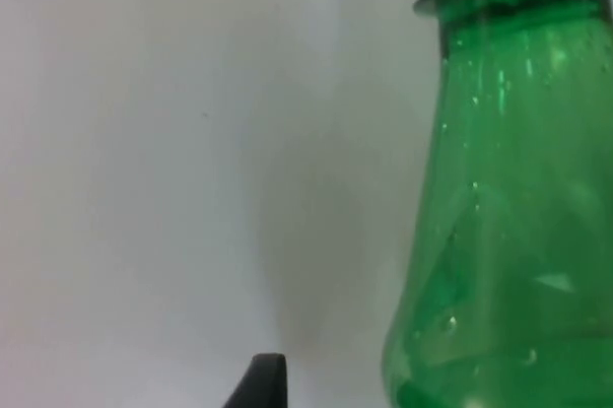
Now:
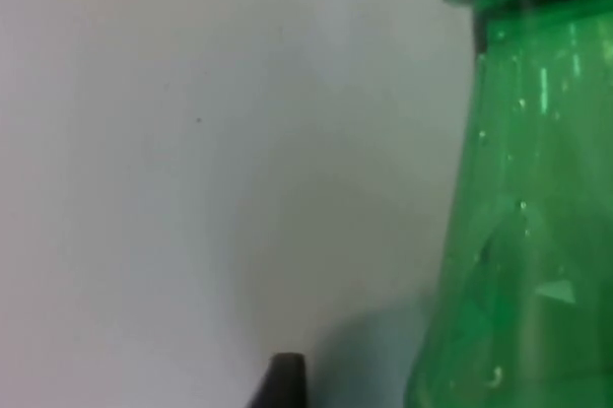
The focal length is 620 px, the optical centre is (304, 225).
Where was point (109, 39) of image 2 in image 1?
[134, 48]
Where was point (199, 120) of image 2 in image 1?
[213, 119]
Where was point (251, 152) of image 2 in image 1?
[258, 148]
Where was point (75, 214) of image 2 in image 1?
[104, 202]
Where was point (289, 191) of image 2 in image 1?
[291, 182]
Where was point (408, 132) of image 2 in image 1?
[396, 131]
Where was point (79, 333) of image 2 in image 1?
[107, 306]
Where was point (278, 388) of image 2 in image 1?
on the gripper
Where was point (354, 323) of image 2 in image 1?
[348, 298]
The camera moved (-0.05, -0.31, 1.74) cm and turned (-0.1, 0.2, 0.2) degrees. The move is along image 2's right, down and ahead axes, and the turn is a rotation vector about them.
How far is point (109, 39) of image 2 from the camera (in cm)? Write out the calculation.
In image 1: (134, 48)
Lens distortion: small
Without the rotation = (134, 48) rotated by (0.1, -0.2, -0.2) degrees = (131, 47)
Parallax in x = 131 - 109 = 22 px
Pixels from centre = 131 - 304 = -173 px
Depth = (focal length * move right - pixels from centre * move ahead) / parallax = (620 * (-0.05) - (-173) * 1.74) / 22 = (-31 - (-301.02)) / 22 = 270.02 / 22 = 12.3 cm
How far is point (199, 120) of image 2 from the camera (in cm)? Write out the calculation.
In image 1: (213, 119)
Lens distortion: small
Without the rotation = (213, 119) rotated by (0.1, -0.2, -0.2) degrees = (210, 118)
Parallax in x = 210 - 199 = 11 px
Pixels from centre = 210 - 304 = -94 px
Depth = (focal length * move right - pixels from centre * move ahead) / parallax = (620 * (-0.05) - (-94) * 1.74) / 11 = (-31 - (-163.56)) / 11 = 132.56 / 11 = 12.1 cm
